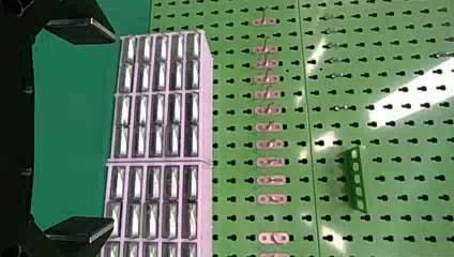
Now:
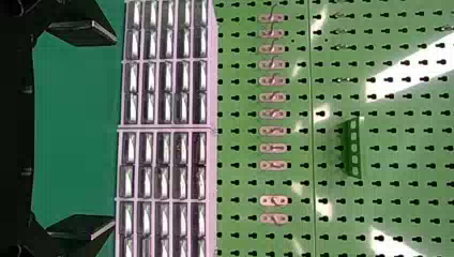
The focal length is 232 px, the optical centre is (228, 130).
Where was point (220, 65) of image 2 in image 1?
[215, 96]
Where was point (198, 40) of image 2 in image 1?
[190, 72]
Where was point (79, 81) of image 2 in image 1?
[66, 116]
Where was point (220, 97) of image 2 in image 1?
[215, 129]
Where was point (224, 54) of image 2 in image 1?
[219, 85]
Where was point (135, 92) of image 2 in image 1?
[126, 125]
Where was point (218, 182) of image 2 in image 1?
[214, 218]
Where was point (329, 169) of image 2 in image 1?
[332, 203]
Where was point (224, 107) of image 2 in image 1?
[219, 138]
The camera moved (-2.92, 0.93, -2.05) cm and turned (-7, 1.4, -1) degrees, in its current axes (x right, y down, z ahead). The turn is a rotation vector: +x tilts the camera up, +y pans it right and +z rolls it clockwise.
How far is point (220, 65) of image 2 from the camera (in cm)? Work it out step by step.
Same point in image 1: (215, 96)
Lens distortion: small
Without the rotation = (215, 96) rotated by (7, -1.4, 1) degrees = (210, 66)
Disparity in x = 210 - 220 = -10 px
Pixels from centre = 210 - 228 = -18 px
Depth = (focal length * move right - pixels from centre * move ahead) / disparity = (232 * (-2.92) - (-18) * (-2.05)) / (-10) = (-677.44 - 36.9) / (-10) = -714.34 / (-10) = 71.4 cm
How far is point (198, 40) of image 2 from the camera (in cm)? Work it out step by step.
Same point in image 1: (190, 72)
Lens distortion: small
Without the rotation = (190, 72) rotated by (7, -1.4, 1) degrees = (184, 40)
Disparity in x = 184 - 198 = -14 px
Pixels from centre = 184 - 228 = -44 px
Depth = (focal length * move right - pixels from centre * move ahead) / disparity = (232 * (-2.92) - (-44) * (-2.05)) / (-14) = (-677.44 - 90.2) / (-14) = -767.64 / (-14) = 54.8 cm
